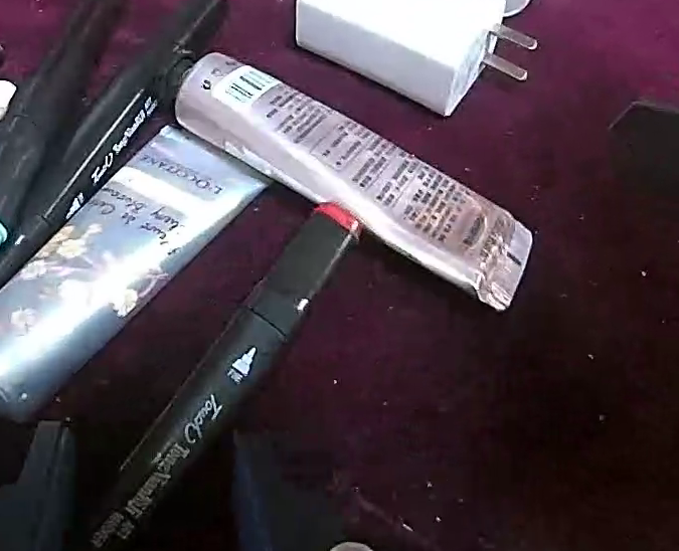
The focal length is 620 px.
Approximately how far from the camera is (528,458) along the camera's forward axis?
0.135m

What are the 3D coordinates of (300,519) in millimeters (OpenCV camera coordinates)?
(-4, 37, 90)

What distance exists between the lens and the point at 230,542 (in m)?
0.117

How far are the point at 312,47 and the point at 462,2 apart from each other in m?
0.052

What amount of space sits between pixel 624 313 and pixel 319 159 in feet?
0.305

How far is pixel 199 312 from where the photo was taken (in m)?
0.144

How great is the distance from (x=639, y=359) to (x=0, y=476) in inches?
6.31

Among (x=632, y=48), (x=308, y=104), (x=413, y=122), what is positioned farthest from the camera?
(x=632, y=48)

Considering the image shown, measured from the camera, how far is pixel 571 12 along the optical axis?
0.772 feet

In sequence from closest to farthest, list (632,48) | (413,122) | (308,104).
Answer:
(308,104)
(413,122)
(632,48)

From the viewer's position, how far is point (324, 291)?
0.151 m

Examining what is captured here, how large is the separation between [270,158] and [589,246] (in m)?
0.094

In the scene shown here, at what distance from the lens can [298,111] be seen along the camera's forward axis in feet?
0.524

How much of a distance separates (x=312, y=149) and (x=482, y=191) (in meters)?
0.053

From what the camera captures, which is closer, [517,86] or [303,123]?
[303,123]

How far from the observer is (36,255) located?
0.131 meters

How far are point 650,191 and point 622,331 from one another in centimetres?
5.6

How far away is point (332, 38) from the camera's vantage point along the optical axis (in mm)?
186

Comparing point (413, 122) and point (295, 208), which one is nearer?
point (295, 208)

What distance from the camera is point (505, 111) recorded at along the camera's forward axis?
195 millimetres

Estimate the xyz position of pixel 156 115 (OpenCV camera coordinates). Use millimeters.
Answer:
(-54, -49, 176)

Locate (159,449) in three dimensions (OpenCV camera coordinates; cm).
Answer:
(-3.3, 3.3, 11.1)
